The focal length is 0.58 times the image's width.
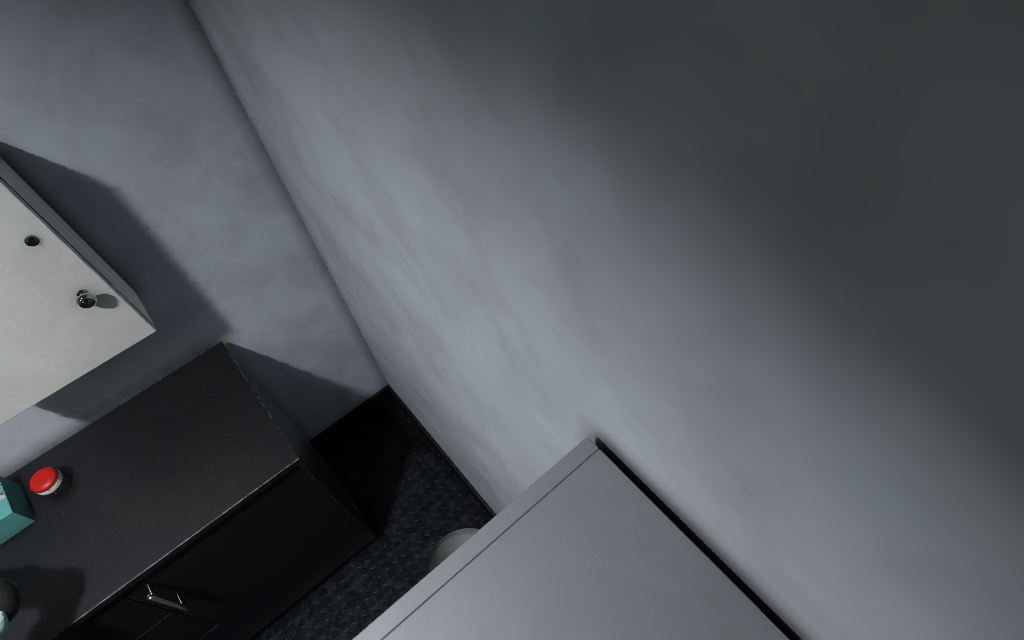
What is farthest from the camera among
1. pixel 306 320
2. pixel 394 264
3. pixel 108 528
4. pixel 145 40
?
pixel 306 320

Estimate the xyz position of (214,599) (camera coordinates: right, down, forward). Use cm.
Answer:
(-80.1, 75.2, 161.6)

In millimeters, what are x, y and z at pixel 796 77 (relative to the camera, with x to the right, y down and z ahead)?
(116, -99, 245)

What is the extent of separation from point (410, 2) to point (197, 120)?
996 mm

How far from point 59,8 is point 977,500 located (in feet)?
4.415

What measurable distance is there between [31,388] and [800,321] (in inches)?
56.98

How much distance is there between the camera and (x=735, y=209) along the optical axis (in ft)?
1.035

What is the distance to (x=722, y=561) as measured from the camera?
2.061 feet

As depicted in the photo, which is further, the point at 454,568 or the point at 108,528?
the point at 108,528

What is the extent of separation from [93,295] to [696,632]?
1.190m

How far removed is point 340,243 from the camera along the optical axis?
1.340 m

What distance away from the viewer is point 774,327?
34.6 centimetres

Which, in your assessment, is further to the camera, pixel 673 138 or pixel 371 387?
pixel 371 387

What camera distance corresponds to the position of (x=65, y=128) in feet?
3.627

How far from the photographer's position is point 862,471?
14.15 inches

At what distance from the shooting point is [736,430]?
44.8 cm

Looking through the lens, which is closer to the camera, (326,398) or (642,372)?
(642,372)

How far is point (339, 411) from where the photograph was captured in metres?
2.259

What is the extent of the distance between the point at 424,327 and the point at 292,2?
609 mm

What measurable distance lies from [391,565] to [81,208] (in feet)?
4.762

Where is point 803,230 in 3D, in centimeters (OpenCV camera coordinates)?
(14.0, -4.3, 28.8)

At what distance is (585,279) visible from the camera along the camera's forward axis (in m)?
0.499

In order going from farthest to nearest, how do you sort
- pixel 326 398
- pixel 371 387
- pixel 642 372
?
pixel 371 387
pixel 326 398
pixel 642 372
